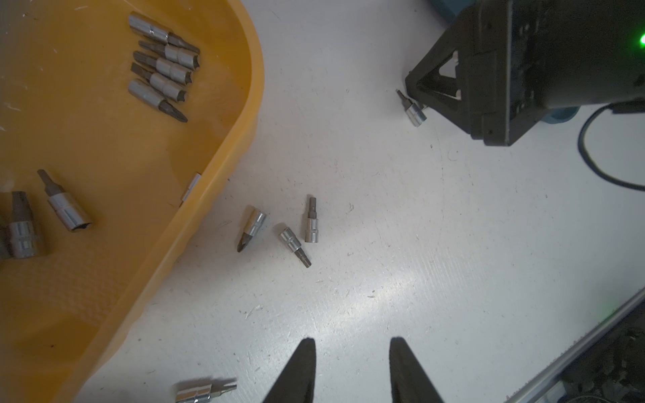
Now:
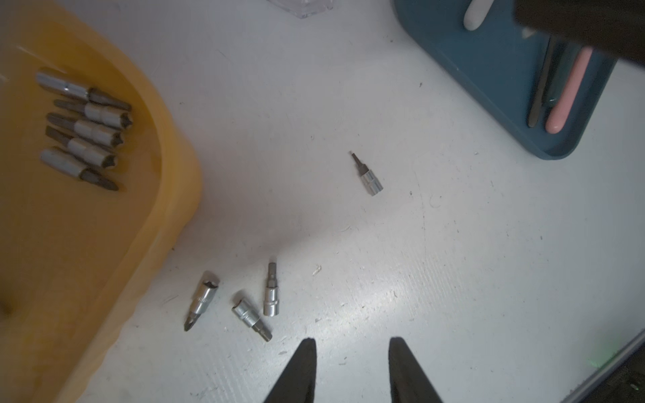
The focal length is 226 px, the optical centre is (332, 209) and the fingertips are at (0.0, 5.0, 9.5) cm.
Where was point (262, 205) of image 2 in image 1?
[304, 147]
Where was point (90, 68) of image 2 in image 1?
[169, 14]
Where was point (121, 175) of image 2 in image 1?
[187, 111]
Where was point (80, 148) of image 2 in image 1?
[160, 82]
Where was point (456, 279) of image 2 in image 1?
[470, 228]
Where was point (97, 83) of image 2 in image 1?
[173, 28]
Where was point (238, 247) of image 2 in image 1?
[283, 182]
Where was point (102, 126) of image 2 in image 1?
[178, 65]
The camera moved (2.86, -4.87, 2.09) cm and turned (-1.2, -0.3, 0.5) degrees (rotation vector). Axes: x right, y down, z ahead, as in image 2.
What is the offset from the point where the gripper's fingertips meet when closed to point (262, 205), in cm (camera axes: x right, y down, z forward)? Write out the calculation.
Same point in image 1: (304, 147)
Lens distortion: small, but non-square pixels can throw off triangulation
Depth ≈ 16.6 cm
Right of the camera = (x - centre x) × depth / focal length = (262 - 332) × 16.6 / 226 = -5.1 cm
Down from the camera = (y - centre y) × depth / focal length = (205 - 209) × 16.6 / 226 = -0.3 cm
Offset = (right, down, depth) - fingertips = (-5.1, -0.3, 16.6) - (0.0, 5.0, 9.5) = (-5.1, -5.3, 7.1) cm
Between the fingers? no
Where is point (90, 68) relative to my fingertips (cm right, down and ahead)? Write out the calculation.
Same point in image 1: (169, 14)
Lens distortion: small
With the camera's turn undone = (169, 14) rotated by (1.2, 0.3, -0.5) degrees = (166, 8)
Shift in x = 166 - 90 = 76 px
Pixels from centre = 166 - 332 = -166 px
Depth = (focal length × move right - pixels from centre × move ahead) / shift = (226 × 2.86 - (-166) × 2.09) / 76 = (646.36 - (-346.94)) / 76 = 993.3 / 76 = 13.1 cm
Right of the camera ≈ -14.1 cm
Down from the camera ≈ -7.7 cm
Offset = (right, down, depth) - fingertips = (-14.1, -7.7, 13.1) - (0.0, 5.0, 9.5) = (-14.1, -12.7, 3.6) cm
Between the fingers? no
